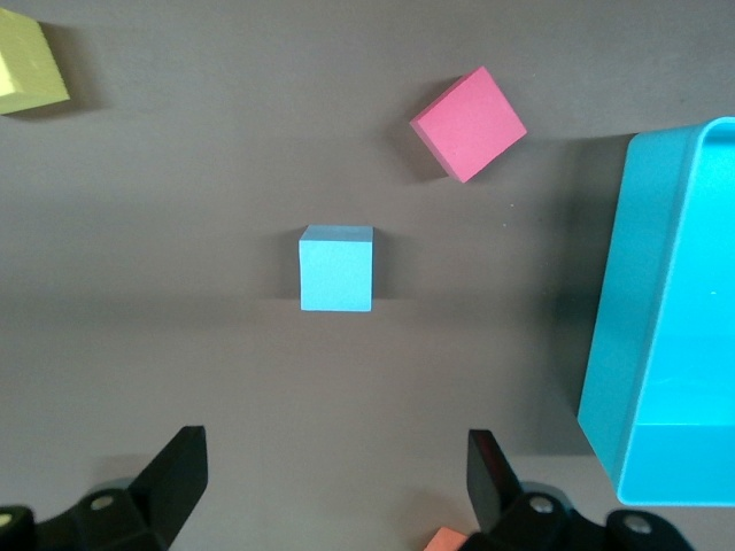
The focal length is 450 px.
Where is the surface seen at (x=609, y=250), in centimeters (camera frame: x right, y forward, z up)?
(22.7, 41.9, 2.5)

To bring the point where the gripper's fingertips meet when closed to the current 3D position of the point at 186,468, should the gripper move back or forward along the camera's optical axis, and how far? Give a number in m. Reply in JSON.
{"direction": "back", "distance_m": 0.029}

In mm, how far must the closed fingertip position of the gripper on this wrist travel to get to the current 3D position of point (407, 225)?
272

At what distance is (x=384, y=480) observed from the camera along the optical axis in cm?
49.9

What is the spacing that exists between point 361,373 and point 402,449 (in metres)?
0.105

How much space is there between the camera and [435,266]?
0.423 metres

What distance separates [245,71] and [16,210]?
0.804 ft

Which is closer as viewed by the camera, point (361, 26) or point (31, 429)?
point (361, 26)

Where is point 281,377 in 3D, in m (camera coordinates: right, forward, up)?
(-0.091, 0.456, -0.102)

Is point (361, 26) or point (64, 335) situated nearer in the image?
point (361, 26)

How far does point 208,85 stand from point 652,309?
0.401 metres

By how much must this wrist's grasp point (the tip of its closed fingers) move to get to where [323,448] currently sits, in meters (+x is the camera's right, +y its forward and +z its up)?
(-0.041, 0.320, -0.127)

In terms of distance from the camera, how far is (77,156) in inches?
15.14

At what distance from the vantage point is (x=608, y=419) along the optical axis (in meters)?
0.406

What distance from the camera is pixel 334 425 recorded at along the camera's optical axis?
0.475m

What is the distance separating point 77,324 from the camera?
0.433m

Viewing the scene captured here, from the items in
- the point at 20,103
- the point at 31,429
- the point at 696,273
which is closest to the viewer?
the point at 20,103

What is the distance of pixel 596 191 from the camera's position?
40.3 centimetres

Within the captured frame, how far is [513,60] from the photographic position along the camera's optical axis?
0.367 meters

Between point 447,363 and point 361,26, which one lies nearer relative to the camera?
point 361,26

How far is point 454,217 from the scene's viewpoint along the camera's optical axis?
0.409m

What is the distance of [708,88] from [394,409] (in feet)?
1.350

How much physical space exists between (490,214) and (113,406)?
1.416 feet

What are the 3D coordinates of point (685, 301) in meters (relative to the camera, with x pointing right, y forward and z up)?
(0.311, 0.435, -0.024)

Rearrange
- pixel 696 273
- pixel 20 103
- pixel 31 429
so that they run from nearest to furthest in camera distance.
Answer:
pixel 20 103
pixel 696 273
pixel 31 429

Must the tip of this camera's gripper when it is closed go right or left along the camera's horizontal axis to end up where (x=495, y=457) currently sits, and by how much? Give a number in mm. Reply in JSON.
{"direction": "right", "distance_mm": 47}

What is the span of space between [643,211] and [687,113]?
10.6 cm
